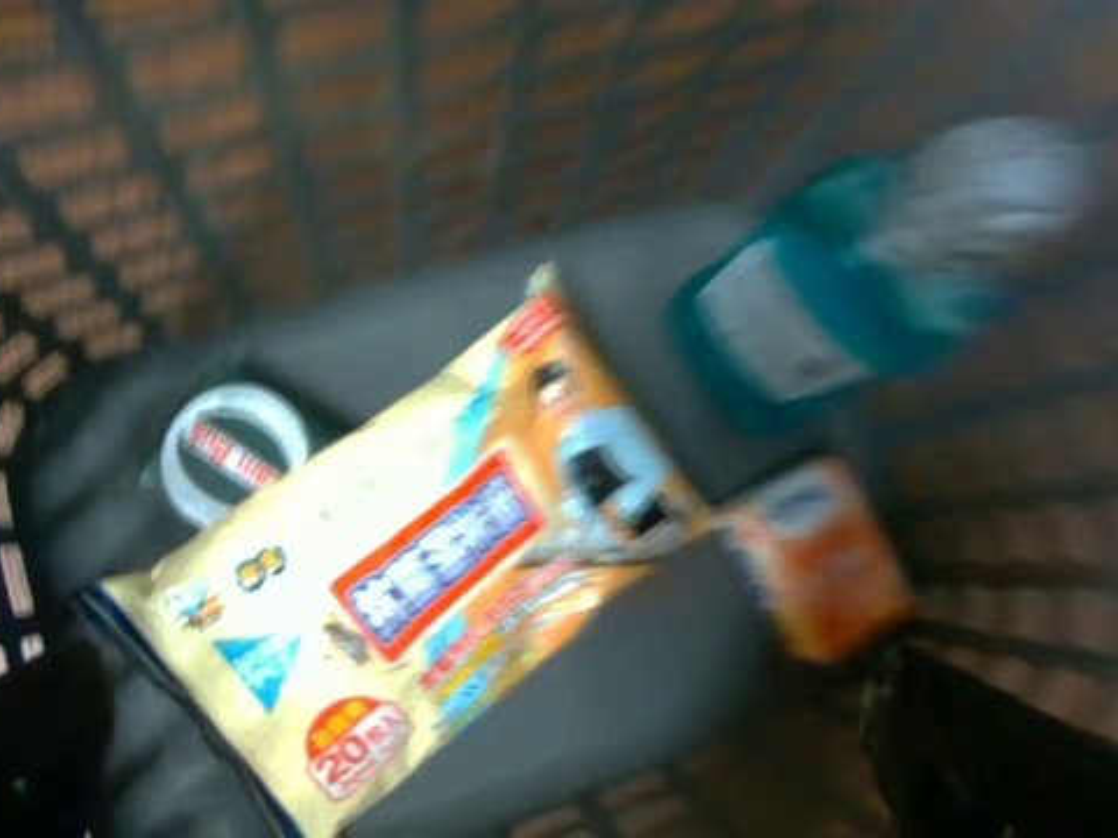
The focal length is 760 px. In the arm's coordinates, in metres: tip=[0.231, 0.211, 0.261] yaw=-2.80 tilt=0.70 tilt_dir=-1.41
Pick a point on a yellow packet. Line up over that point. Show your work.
Yellow packet: pixel (439, 559)
Going straight down, the gripper lands at: (410, 625)
Gap right in the picture ≈ 0.009 m
Gap up in the picture ≈ 0.025 m
Picture right, in the arm's axes = (cos(yaw), sin(yaw)) = (cos(-2.80), sin(-2.80)) = (-0.942, -0.335)
Picture up, in the arm's axes = (-sin(yaw), cos(yaw)) = (0.335, -0.942)
Move = gap right · picture right + gap up · picture up = 0.009 · (-0.942, -0.335) + 0.025 · (0.335, -0.942) = (0.000, -0.027) m
New position = tip + move = (0.231, 0.211) + (0.000, -0.027) = (0.231, 0.184) m
Distance to move = √(0.000² + (-0.027)²) = 0.027 m
Lined up before the move (within 0.02 m)? 0.027 ≥ 0.02, so no
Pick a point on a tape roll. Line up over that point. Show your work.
Tape roll: pixel (238, 443)
Going straight down, the gripper lands at: (410, 625)
Gap right in the picture ≈ -0.071 m
Gap up in the picture ≈ 0.070 m
Picture right, in the arm's axes = (cos(yaw), sin(yaw)) = (cos(-2.80), sin(-2.80)) = (-0.942, -0.335)
Picture up, in the arm's axes = (-sin(yaw), cos(yaw)) = (0.335, -0.942)
Move = gap right · picture right + gap up · picture up = -0.071 · (-0.942, -0.335) + 0.070 · (0.335, -0.942) = (0.090, -0.042) m
New position = tip + move = (0.231, 0.211) + (0.090, -0.042) = (0.321, 0.169) m
Distance to move = √(0.090² + (-0.042)²) = 0.099 m
Lined up before the move (within 0.02 m)? 0.099 ≥ 0.02, so no
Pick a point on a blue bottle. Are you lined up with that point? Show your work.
Blue bottle: pixel (860, 266)
Going straight down, the gripper lands at: (410, 625)
Gap right in the picture ≈ 0.127 m
Gap up in the picture ≈ 0.111 m
Picture right, in the arm's axes = (cos(yaw), sin(yaw)) = (cos(-2.80), sin(-2.80)) = (-0.942, -0.335)
Picture up, in the arm's axes = (-sin(yaw), cos(yaw)) = (0.335, -0.942)
Move = gap right · picture right + gap up · picture up = 0.127 · (-0.942, -0.335) + 0.111 · (0.335, -0.942) = (-0.082, -0.147) m
New position = tip + move = (0.231, 0.211) + (-0.082, -0.147) = (0.149, 0.064) m
Distance to move = √((-0.082)² + (-0.147)²) = 0.168 m
Lined up (within 0.02 m)? 0.168 ≥ 0.02, so no
